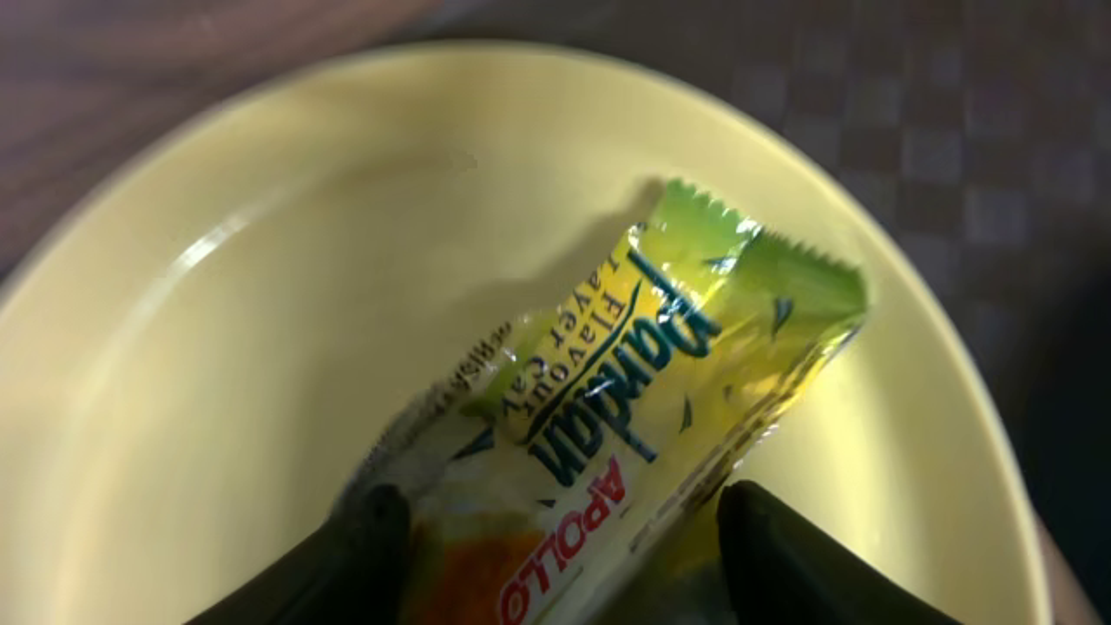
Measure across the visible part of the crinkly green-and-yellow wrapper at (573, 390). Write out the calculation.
Real size ≈ 4.3 cm
Edge pixels: (506, 325), (690, 504)
Size in the image = √((690 - 506)² + (504 - 325)²) = 257 px
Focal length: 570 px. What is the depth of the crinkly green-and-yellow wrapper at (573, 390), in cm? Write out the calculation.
Distance = focal length · real size / size in the image = 570 · 4.3 / 257 = 9.5 cm
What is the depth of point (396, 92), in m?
0.11
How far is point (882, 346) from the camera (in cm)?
9.3
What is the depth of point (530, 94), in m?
0.11
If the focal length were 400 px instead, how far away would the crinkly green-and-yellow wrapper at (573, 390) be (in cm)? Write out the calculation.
Distance = focal length · real size / size in the image = 400 · 4.3 / 257 = 6.7 cm
